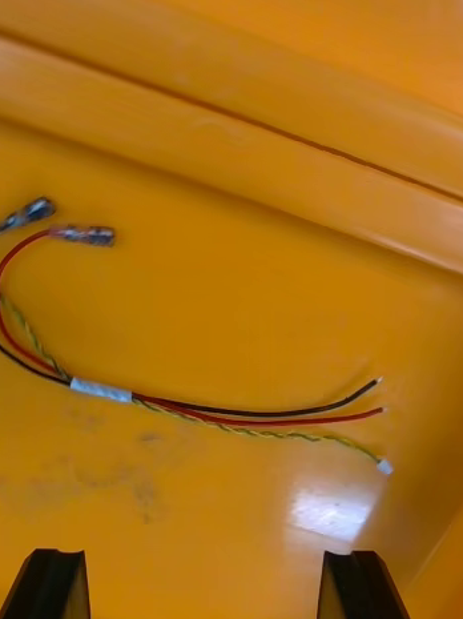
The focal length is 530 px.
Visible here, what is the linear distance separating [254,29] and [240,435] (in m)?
0.147

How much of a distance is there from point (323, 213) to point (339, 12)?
0.081 m

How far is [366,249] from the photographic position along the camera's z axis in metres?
0.187

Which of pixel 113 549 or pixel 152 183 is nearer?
pixel 152 183

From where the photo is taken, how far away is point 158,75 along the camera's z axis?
10.6 cm

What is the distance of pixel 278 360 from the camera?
20.2 cm

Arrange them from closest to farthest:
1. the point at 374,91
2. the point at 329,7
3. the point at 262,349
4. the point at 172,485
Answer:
the point at 374,91 < the point at 329,7 < the point at 262,349 < the point at 172,485

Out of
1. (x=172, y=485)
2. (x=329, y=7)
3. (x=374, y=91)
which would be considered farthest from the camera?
(x=172, y=485)

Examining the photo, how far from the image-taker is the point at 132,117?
109mm

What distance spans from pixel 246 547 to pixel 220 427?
66mm

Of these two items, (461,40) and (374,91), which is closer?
(374,91)

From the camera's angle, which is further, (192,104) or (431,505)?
(431,505)

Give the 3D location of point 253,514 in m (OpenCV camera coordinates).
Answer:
(0.010, 0.090, 0.230)

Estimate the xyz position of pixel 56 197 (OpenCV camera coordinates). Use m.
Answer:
(-0.060, -0.038, 0.178)

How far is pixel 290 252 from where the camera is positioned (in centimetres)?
18.6

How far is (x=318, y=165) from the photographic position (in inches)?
4.44

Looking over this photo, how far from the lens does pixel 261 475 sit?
0.730 feet

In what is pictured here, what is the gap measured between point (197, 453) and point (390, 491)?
0.084 metres

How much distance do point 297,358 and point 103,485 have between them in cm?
10.1

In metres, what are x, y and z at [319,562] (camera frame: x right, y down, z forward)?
(0.041, 0.116, 0.242)

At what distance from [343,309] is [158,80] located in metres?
0.114

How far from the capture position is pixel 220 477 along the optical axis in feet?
0.730

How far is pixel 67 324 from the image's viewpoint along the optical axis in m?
0.195
